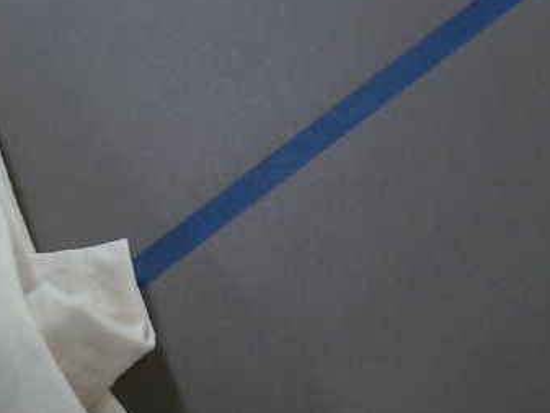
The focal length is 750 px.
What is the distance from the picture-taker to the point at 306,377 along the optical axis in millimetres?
194

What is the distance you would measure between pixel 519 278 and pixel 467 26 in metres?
0.084

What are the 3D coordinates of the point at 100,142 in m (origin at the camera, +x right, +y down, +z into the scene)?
(-0.057, -0.021, 0.245)

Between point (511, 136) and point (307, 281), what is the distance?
7.0 centimetres

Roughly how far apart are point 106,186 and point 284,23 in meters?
0.079

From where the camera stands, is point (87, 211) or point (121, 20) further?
point (121, 20)

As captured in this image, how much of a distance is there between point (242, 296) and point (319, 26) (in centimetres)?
9.5

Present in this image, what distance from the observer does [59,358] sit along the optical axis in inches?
7.21

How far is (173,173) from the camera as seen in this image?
23.4cm

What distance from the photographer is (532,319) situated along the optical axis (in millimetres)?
190

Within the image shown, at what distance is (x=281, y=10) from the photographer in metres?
0.256

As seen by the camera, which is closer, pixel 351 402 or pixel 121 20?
pixel 351 402

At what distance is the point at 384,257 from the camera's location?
0.206 meters

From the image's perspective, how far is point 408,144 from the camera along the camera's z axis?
221 millimetres

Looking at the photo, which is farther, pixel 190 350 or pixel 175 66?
pixel 175 66

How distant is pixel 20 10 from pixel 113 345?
15.6 centimetres

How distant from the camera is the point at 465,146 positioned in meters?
0.217

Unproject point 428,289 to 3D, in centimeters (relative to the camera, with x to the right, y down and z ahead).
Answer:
(4.0, 2.2, 19.9)

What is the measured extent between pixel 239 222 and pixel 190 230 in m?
0.015

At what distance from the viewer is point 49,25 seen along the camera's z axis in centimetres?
27.7

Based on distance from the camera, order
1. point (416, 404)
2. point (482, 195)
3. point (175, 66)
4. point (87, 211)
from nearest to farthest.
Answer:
point (416, 404) < point (482, 195) < point (87, 211) < point (175, 66)

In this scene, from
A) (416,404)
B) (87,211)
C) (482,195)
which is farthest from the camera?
(87,211)

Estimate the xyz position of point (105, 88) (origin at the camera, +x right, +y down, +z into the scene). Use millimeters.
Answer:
(-57, -40, 256)
